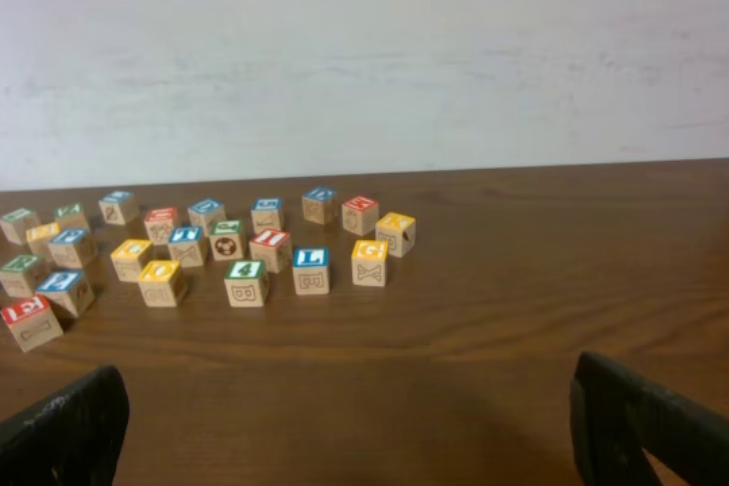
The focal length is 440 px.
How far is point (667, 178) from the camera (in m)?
0.558
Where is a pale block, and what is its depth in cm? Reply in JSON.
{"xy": [132, 255], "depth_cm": 41.4}
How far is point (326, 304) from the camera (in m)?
0.383
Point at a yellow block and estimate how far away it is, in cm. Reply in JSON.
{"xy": [369, 250], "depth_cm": 39.5}
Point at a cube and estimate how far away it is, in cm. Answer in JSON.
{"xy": [246, 278], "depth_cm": 37.2}
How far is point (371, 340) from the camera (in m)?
0.342
